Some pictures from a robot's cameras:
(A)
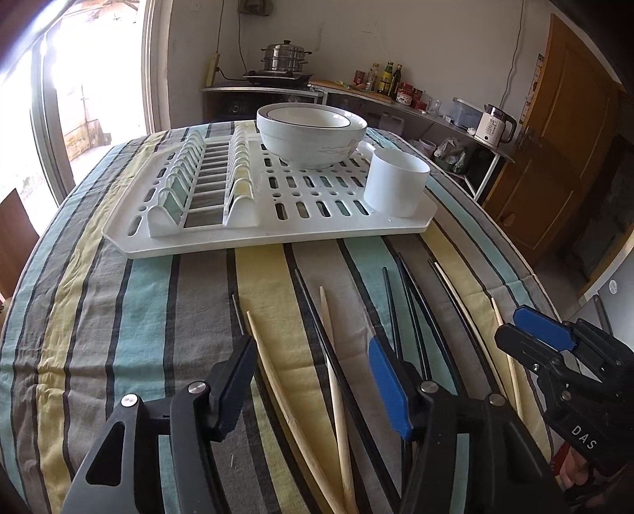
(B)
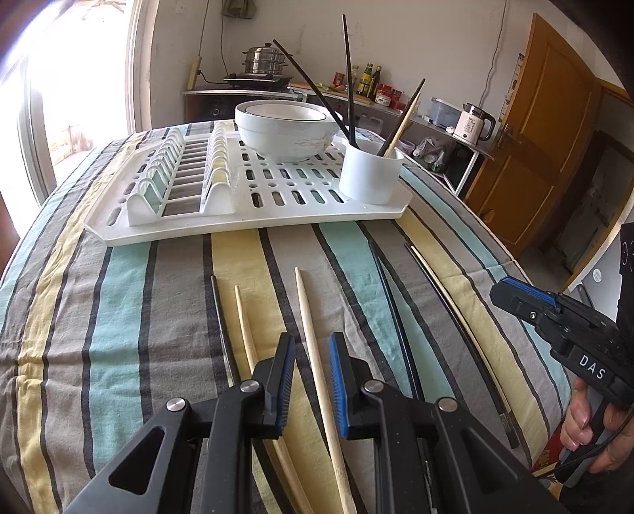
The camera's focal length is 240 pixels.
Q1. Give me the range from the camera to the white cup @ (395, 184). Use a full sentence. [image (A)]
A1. Seen from the camera, the white cup @ (395, 184) lies at a depth of 23.3 centimetres.

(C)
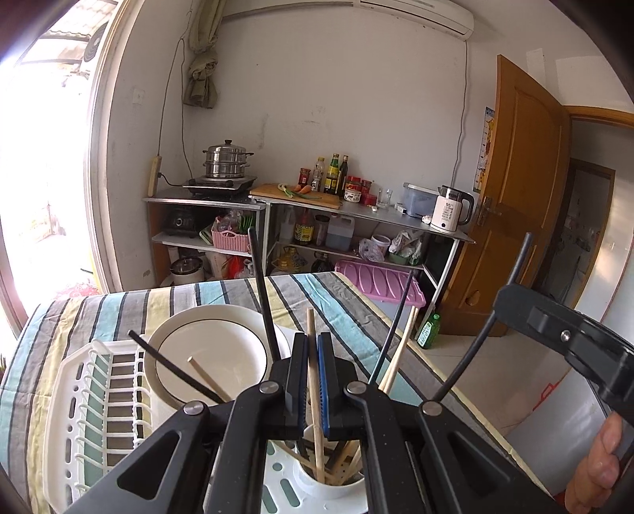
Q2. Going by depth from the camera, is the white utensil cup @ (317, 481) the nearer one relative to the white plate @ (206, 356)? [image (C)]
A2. Yes.

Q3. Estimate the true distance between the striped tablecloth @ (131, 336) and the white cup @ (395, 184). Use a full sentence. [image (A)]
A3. The estimated distance from the white cup @ (395, 184) to the striped tablecloth @ (131, 336) is 28.0 centimetres.

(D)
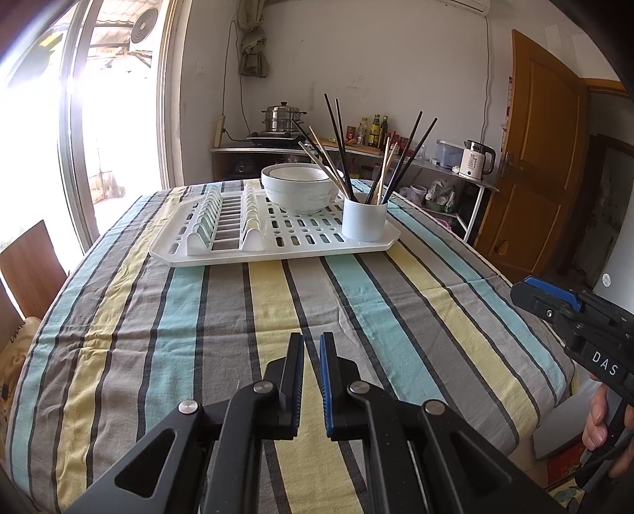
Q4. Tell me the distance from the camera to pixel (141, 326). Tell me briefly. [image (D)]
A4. The depth at pixel (141, 326) is 20.6 centimetres.

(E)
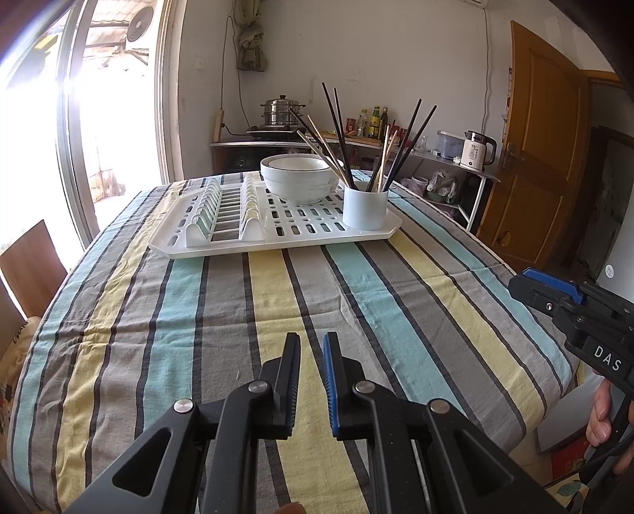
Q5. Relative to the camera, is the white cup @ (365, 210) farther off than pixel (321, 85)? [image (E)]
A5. No.

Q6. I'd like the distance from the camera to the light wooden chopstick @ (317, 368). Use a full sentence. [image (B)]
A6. The camera sees the light wooden chopstick @ (317, 368) at a depth of 14.5 centimetres.

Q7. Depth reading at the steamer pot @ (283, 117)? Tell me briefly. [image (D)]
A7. The depth of the steamer pot @ (283, 117) is 132.2 centimetres.

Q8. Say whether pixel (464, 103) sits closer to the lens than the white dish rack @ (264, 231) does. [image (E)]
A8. No.

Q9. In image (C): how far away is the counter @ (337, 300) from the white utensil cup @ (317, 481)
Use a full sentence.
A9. The Euclidean distance from the white utensil cup @ (317, 481) to the counter @ (337, 300) measures 36.1 centimetres.

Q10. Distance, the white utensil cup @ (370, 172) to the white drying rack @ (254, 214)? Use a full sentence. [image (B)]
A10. From the white utensil cup @ (370, 172) to the white drying rack @ (254, 214) it is 13.0 centimetres.

